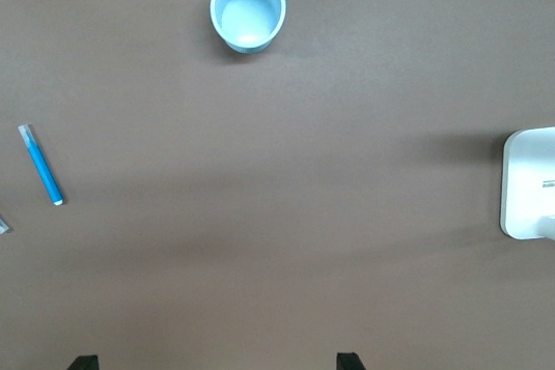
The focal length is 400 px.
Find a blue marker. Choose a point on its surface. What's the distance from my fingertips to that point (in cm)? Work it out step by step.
Where the fingertips would meet: pixel (218, 361), depth: about 16.4 cm
Blue marker: pixel (25, 130), depth: about 61.3 cm
Ahead = object depth - fingertip depth = 61.3 - 16.4 = 44.9 cm
Right of the fingertips: about -32.8 cm
Down from the fingertips: about -19.1 cm
Straight-line distance = sqrt(ahead^2 + right^2 + down^2) = sqrt(44.9^2 + (-32.8)^2 + (-19.1)^2) = 58.8 cm
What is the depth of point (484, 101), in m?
0.58
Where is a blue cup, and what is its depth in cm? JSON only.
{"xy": [248, 1], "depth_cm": 55.8}
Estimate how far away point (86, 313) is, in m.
0.70
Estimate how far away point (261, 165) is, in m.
0.62
